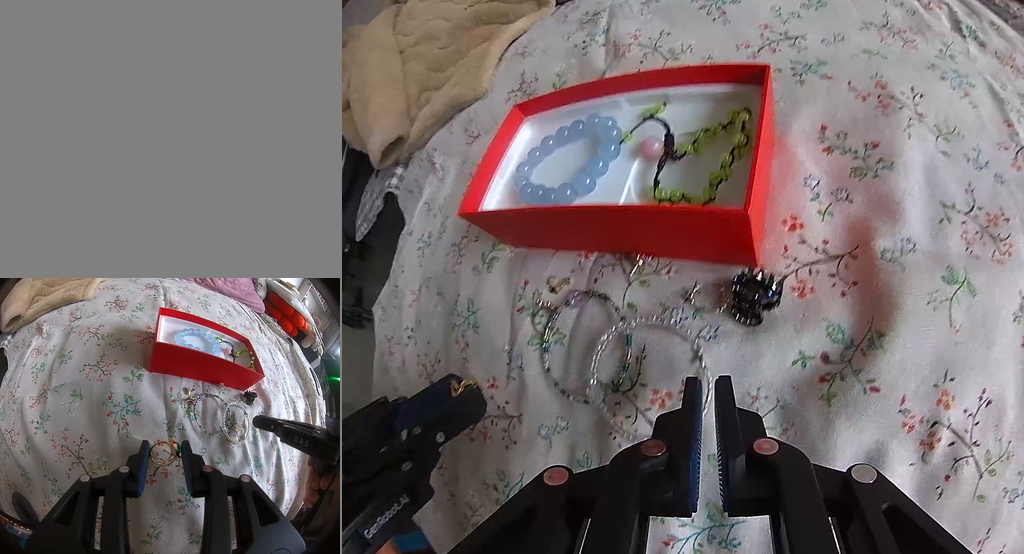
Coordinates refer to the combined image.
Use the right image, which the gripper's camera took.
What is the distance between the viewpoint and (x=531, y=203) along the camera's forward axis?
0.536ft

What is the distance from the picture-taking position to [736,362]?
0.140 meters

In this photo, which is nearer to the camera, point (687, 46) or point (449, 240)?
point (687, 46)

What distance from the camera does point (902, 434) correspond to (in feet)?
0.334

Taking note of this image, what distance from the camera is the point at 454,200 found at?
27.7 centimetres

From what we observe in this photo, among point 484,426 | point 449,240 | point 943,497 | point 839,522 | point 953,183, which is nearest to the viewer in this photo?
point 839,522

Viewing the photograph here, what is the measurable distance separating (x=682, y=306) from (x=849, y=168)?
12.3cm

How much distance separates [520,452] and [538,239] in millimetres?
134

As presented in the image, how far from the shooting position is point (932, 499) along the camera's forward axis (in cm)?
8.3

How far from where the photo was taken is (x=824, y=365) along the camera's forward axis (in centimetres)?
12.7

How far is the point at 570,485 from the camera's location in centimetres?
6.3

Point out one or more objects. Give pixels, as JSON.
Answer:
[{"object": "dark bead bracelet", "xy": [575, 340]}, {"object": "clear bead bracelet", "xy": [651, 360]}]

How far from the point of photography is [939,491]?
0.274ft

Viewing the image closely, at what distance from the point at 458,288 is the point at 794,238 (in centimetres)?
25.2

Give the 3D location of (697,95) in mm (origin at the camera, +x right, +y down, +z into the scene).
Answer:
(6, -100, 154)

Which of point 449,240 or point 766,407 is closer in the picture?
point 766,407

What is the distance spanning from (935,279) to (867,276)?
3.7 centimetres

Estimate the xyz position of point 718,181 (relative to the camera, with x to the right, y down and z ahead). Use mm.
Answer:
(15, -40, 130)
